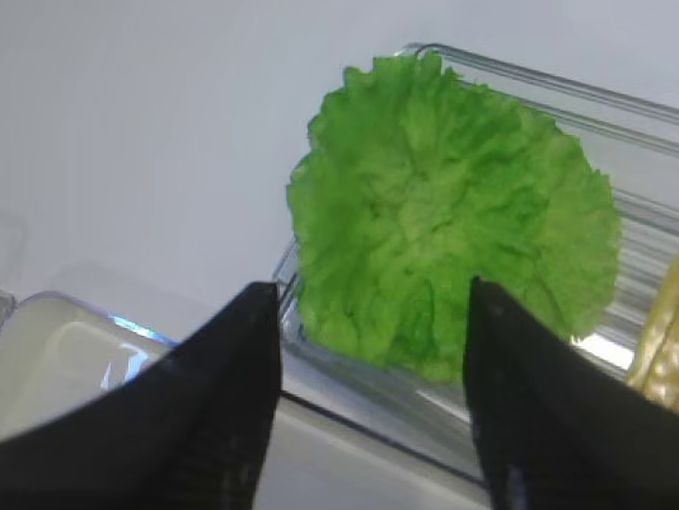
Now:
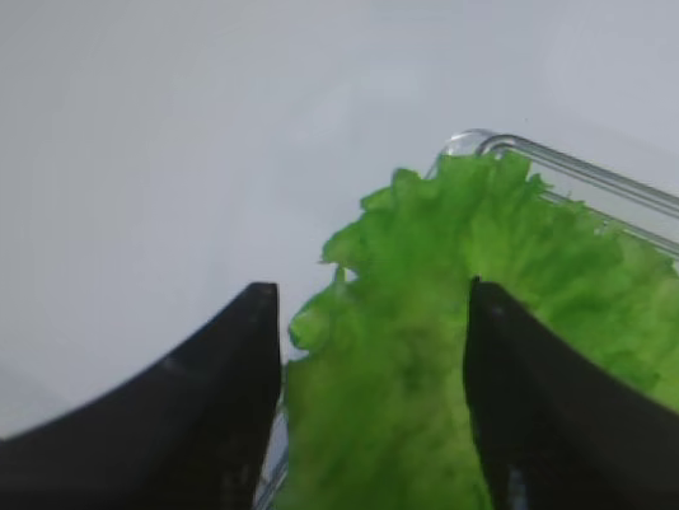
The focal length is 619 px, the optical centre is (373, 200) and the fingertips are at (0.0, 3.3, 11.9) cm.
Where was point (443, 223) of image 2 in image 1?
[384, 104]
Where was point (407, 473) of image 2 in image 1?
[377, 271]
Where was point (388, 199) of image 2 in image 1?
[345, 90]
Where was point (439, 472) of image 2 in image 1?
[400, 271]
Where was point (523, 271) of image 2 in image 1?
[448, 137]
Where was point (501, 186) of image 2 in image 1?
[424, 77]
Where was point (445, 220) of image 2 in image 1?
[385, 102]
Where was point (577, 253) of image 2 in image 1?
[486, 122]
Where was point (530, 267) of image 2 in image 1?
[453, 134]
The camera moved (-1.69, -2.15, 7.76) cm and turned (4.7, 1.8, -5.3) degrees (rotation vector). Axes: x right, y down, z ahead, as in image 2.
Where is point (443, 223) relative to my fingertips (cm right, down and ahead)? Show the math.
In image 1: (384, 104)
Lens distortion: small
Without the rotation = (384, 104) rotated by (-4.7, -1.8, 5.3) degrees = (371, 156)
Disparity in x = 371 - 443 = -72 px
Pixels from centre = 371 - 373 = -2 px
Depth = (focal length * move right - pixels from centre * move ahead) / disparity = (619 * (-1.69) - (-2) * 7.76) / (-72) = (-1046.11 - (-15.52)) / (-72) = -1030.59 / (-72) = 14.3 cm
Right of the camera = (x - centre x) * depth / focal length = (443 - 373) * 14.3 / 619 = 1.6 cm
Down from the camera = (y - centre y) * depth / focal length = (223 - 200) * 14.3 / 619 = 0.5 cm
Offset = (right, down, depth) - fingertips = (1.6, 0.5, 14.3) - (0.0, 3.3, 11.9) = (1.6, -2.8, 2.4) cm
Would closing now pinch that exact spot? no
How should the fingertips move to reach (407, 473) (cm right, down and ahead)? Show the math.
In image 1: (377, 271)
Lens distortion: small
Without the rotation = (377, 271) rotated by (-4.7, -1.8, 5.3) degrees = (348, 322)
Disparity in y = 322 - 473 = -151 px
Pixels from centre = 322 - 200 = 122 px
Depth = (focal length * move down - pixels from centre * move ahead) / disparity = (619 * (-2.15) - 122 * 7.76) / (-151) = (-1330.85 - 946.72) / (-151) = -2277.57 / (-151) = 15.1 cm
Right of the camera = (x - centre x) * depth / focal length = (407 - 373) * 15.1 / 619 = 0.8 cm
Down from the camera = (y - centre y) * depth / focal length = (473 - 200) * 15.1 / 619 = 6.7 cm
Offset = (right, down, depth) - fingertips = (0.8, 6.7, 15.1) - (0.0, 3.3, 11.9) = (0.8, 3.4, 3.2) cm
Would closing now pinch that exact spot? no
